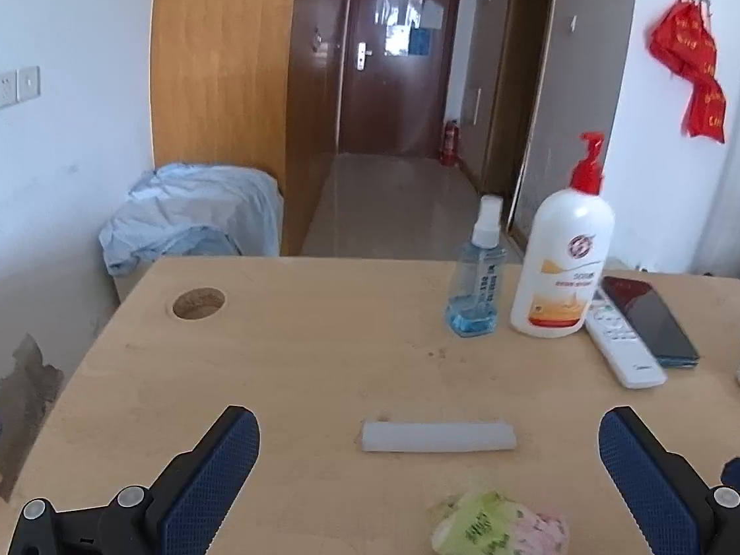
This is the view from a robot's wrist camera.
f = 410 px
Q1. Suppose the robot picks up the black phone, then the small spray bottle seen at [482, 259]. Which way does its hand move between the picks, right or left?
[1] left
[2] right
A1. [1]

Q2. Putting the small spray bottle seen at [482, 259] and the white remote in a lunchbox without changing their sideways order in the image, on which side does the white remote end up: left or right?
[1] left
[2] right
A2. [2]

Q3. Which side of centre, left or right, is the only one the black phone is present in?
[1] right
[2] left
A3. [1]

